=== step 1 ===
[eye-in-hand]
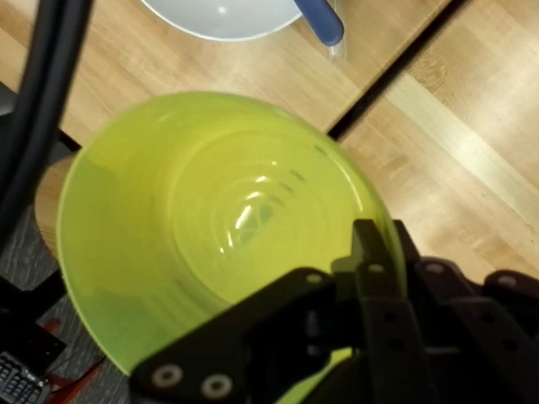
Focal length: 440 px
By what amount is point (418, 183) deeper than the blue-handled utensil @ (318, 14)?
11.7 centimetres

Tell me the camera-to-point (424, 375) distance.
7.5 centimetres

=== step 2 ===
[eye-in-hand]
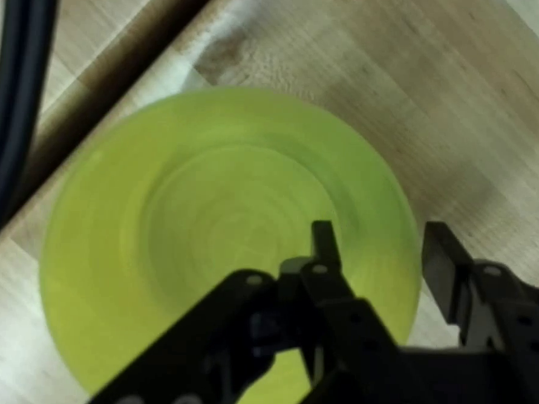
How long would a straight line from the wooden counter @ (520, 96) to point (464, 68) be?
2.7 centimetres

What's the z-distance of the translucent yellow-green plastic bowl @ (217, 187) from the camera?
18.3 centimetres

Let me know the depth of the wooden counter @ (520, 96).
17.7 centimetres

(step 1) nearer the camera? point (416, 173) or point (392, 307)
Point (392, 307)

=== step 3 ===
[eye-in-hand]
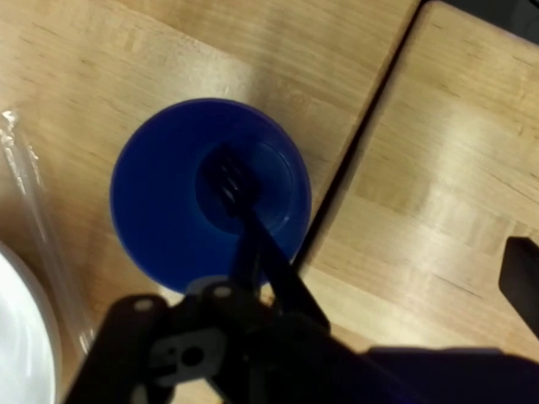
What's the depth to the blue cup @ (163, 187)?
22.9 centimetres

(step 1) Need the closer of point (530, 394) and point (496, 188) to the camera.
Point (530, 394)

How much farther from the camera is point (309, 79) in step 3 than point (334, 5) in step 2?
9.1 centimetres

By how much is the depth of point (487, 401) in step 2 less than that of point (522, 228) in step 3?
18.1 centimetres

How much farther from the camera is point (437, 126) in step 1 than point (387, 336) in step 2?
28.8 centimetres

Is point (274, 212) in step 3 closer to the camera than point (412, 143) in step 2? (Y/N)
N

